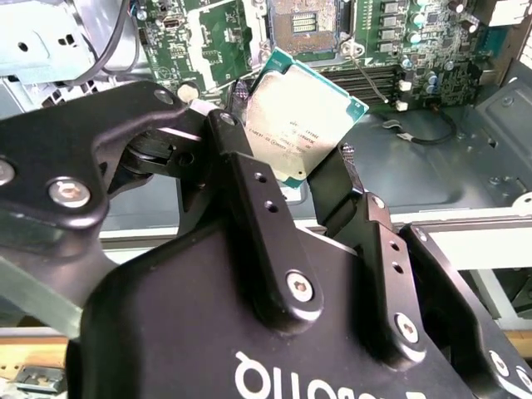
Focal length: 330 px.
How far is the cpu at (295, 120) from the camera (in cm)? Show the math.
Physical size ≈ 4.6 cm
Endpoints: (252, 84), (331, 150)
Size in the image = √((331 − 252)² + (150 − 84)²) = 103 px
Distance from the camera = focal length × physical size / size in the image = 330 × 4.6 / 103 = 14.7 cm
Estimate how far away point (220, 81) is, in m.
0.312
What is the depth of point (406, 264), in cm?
9.7
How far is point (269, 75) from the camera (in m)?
0.131
